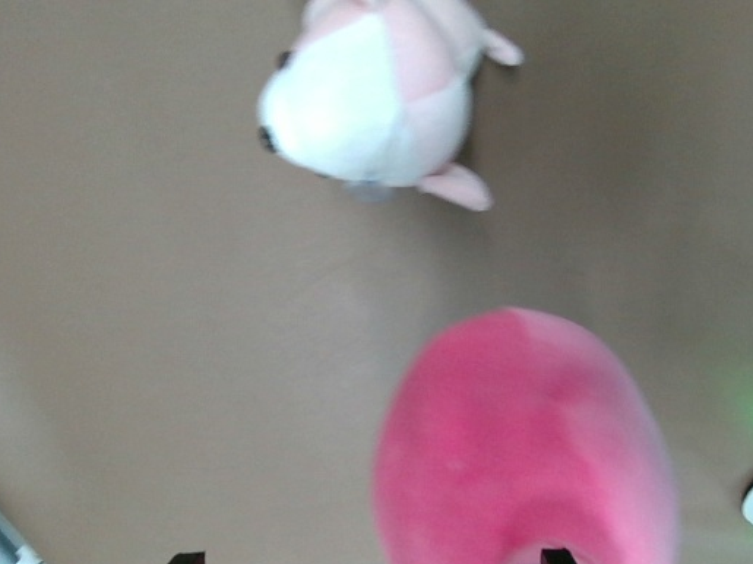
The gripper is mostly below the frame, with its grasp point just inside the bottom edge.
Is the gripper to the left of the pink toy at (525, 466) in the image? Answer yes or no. Yes
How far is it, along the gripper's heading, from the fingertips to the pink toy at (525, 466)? 4.7 centimetres or so.
